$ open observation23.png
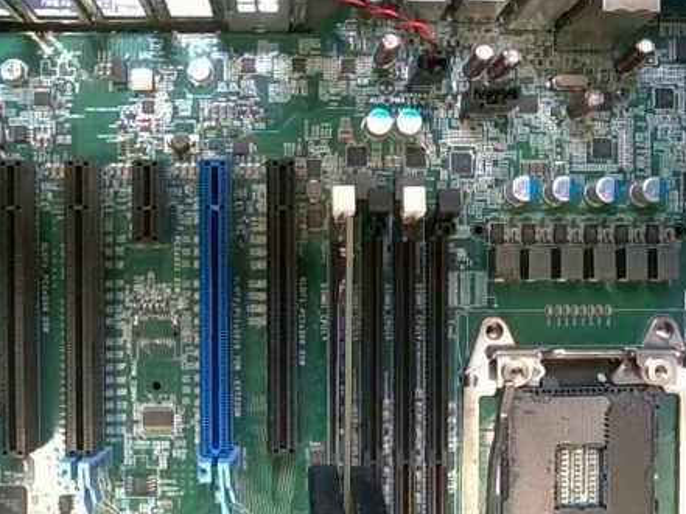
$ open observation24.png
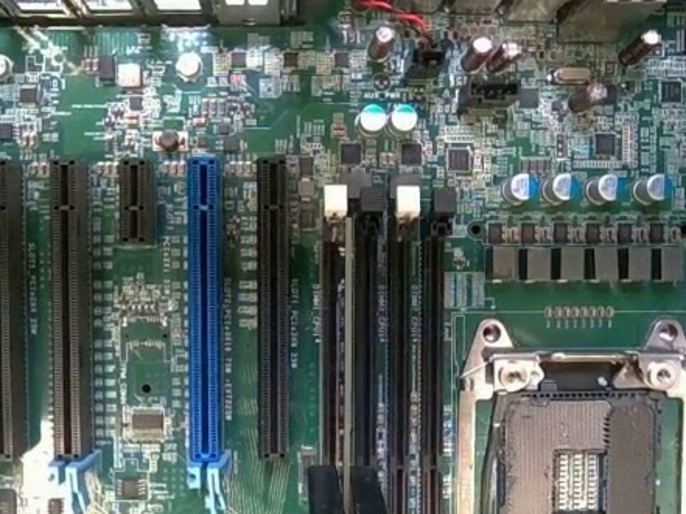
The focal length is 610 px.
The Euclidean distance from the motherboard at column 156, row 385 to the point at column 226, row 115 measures 8.6 centimetres.
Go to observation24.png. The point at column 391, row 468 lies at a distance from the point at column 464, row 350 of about 4.3 centimetres.
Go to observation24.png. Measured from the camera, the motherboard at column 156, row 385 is 18.4 centimetres away.
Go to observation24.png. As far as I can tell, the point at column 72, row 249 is 17.5 centimetres from the camera.
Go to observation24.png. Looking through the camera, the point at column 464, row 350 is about 19.2 centimetres away.
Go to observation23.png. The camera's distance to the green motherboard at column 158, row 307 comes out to 18.8 centimetres.
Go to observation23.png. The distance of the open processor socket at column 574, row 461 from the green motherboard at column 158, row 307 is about 14.2 centimetres.
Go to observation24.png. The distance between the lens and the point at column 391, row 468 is 18.6 centimetres.
